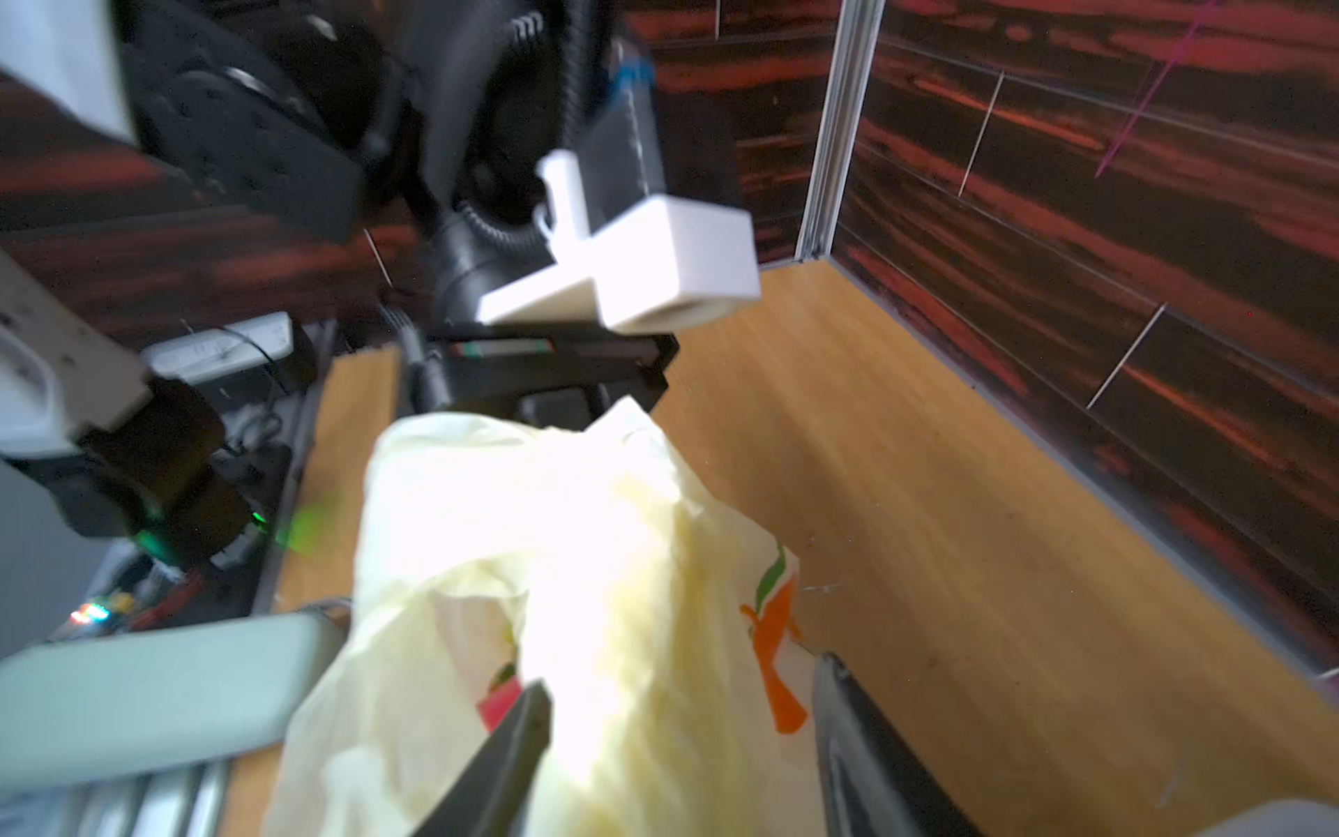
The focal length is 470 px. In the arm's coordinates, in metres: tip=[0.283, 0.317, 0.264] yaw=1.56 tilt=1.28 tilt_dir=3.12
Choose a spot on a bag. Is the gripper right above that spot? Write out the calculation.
Bag: at (551, 556)
Where the gripper would land: (679, 680)
Error right in the image ≈ -0.027 m
Error up in the image ≈ 0.018 m
Image right, in the arm's axes = (cos(yaw), sin(yaw)) = (cos(1.56), sin(1.56)) = (0.011, 1.000)
Image up, in the arm's axes = (-sin(yaw), cos(yaw)) = (-1.000, 0.011)
Move = error right × image right + error up × image up = -0.027 × (0.011, 1.000) + 0.018 × (-1.000, 0.011) = (-0.018, -0.027) m
Target = tip + move = (0.283, 0.317) + (-0.018, -0.027) = (0.265, 0.290) m
Distance to move = √((-0.018)² + (-0.027)²) = 0.032 m
Lined up (within 0.02 m)? 0.032 ≥ 0.02, so no
